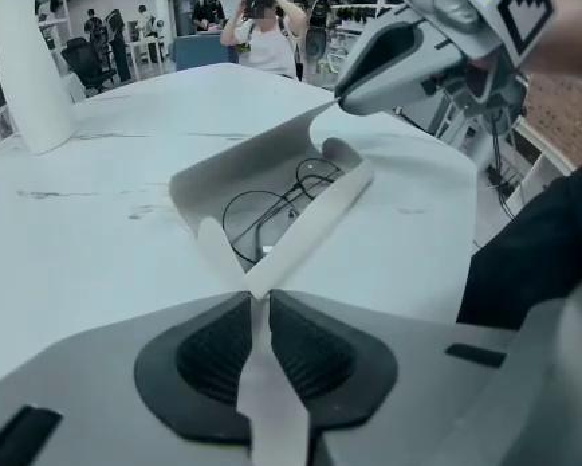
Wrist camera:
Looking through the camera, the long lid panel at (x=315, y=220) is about 0.146 m away.
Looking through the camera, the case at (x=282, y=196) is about 0.167 m away.
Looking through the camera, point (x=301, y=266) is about 0.137 m away.
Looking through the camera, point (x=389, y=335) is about 0.126 m away.
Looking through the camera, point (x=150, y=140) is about 0.198 m away.
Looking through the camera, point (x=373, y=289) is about 0.135 m away.
